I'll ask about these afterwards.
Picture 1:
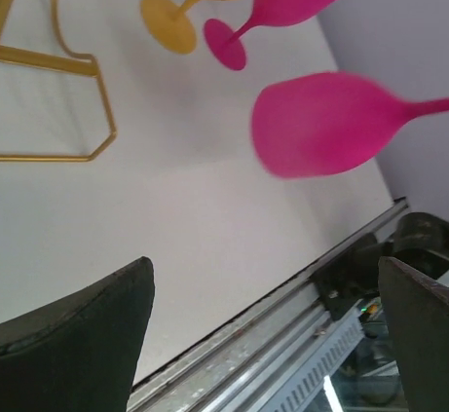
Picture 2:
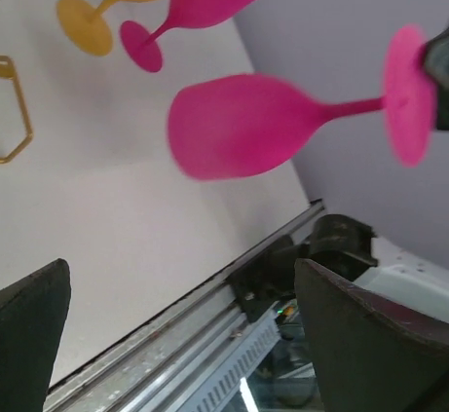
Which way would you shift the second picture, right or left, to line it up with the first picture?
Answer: right
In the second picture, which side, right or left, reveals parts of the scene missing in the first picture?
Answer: right
